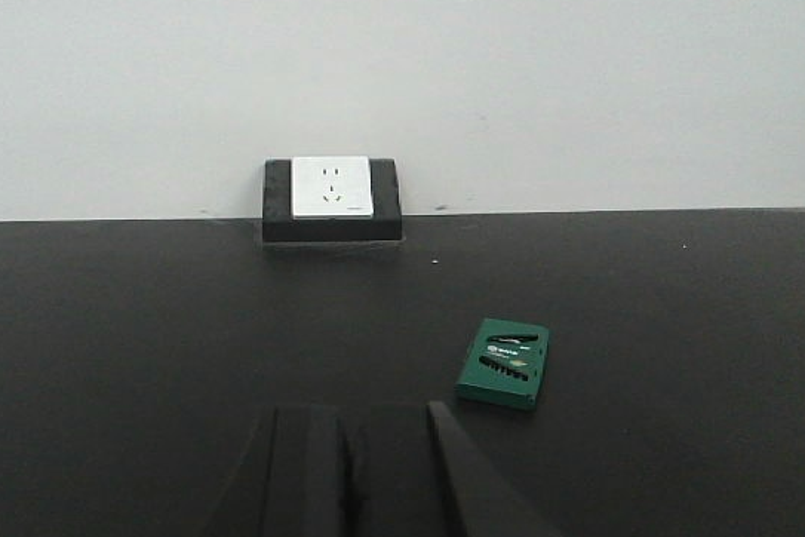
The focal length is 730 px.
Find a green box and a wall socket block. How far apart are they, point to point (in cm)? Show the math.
Green box: pixel (507, 365), depth ≈ 49.8 cm
Wall socket block: pixel (328, 195), depth ≈ 77.2 cm
Difference in the image plane ≈ 19.1 cm
Depth difference = 77.2 - 49.8 = 27.4 cm
Distance = sqrt(difference in the image plane^2 + depth difference^2) = sqrt(19.1^2 + 27.4^2) = 33.4 cm
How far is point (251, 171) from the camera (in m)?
0.824
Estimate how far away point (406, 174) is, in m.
0.835
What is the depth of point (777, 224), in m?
0.807
